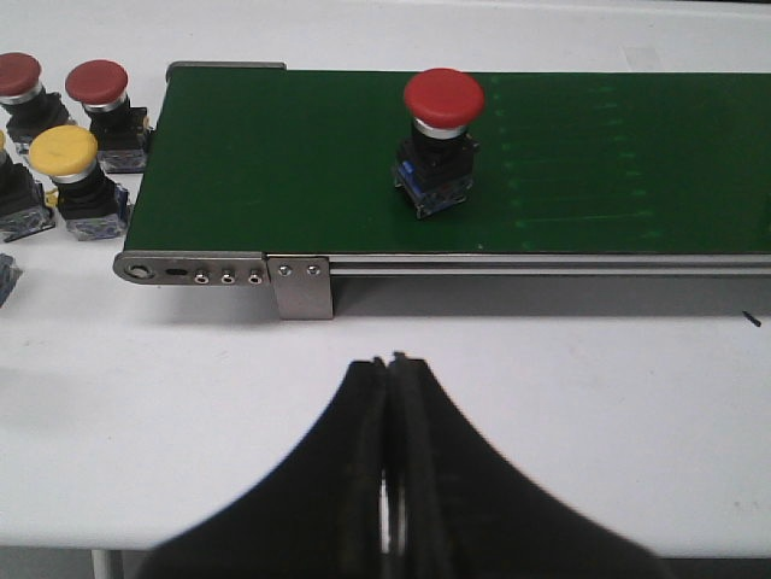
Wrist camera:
The round yellow mushroom-cap button seen at [63, 151]: which way does the red button seen at [442, 97] have to move to get there, right or left? Answer: Left
Is the red button seen at [442, 97] too wide to fit between gripper fingers that open to 50 millimetres? Yes or no? Answer: No
